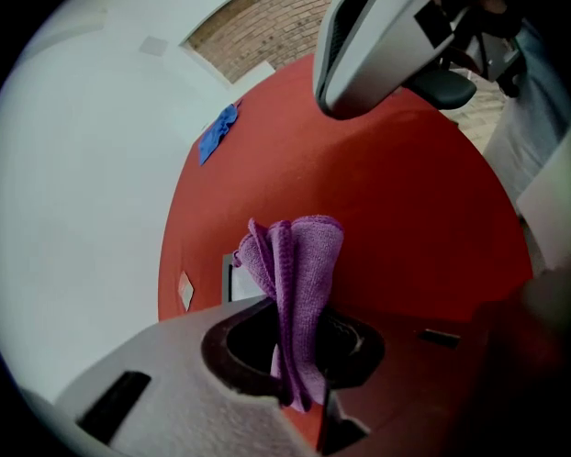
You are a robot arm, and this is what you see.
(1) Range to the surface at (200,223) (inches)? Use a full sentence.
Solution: The range from the camera to the surface at (200,223) is 11.5 in.
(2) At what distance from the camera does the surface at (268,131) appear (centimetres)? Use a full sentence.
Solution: The camera sees the surface at (268,131) at a depth of 25.6 cm.
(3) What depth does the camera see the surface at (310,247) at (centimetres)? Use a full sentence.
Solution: The estimated depth of the surface at (310,247) from the camera is 8.5 cm.
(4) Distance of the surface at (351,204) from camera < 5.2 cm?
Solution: no
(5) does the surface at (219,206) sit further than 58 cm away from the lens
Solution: no
